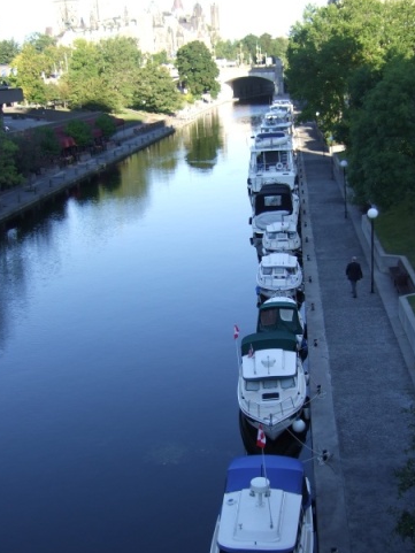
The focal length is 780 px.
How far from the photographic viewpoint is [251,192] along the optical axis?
57160mm

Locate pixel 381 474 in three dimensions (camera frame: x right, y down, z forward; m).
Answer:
(4.51, 5.14, 20.01)

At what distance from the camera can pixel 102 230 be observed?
58.4 meters

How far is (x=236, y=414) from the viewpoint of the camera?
87.8 ft

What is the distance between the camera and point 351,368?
26682 millimetres

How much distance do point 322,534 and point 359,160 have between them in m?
26.8

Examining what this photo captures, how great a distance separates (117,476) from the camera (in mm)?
23494

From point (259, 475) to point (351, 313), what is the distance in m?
14.6

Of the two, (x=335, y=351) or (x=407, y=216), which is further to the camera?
(x=407, y=216)

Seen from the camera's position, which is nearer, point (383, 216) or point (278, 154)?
point (383, 216)

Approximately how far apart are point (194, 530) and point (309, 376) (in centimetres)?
788

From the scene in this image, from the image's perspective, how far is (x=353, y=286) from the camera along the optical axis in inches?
1341

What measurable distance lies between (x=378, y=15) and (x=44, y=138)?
3440 cm

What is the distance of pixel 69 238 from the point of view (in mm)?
56070

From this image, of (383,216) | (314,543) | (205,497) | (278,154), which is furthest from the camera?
(278,154)

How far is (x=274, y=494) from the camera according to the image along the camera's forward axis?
58.7 ft

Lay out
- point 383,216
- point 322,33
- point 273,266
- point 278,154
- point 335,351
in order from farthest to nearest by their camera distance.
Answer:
1. point 322,33
2. point 278,154
3. point 383,216
4. point 273,266
5. point 335,351

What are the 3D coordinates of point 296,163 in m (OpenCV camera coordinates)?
(8.15, -10.35, 71.96)

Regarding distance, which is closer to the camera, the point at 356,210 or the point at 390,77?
the point at 390,77

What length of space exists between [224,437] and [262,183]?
32.8m

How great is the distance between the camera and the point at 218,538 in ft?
54.5

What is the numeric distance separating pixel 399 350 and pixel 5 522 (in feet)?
47.6

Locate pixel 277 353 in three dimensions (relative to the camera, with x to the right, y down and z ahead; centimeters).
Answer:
(232, 254, 2568)
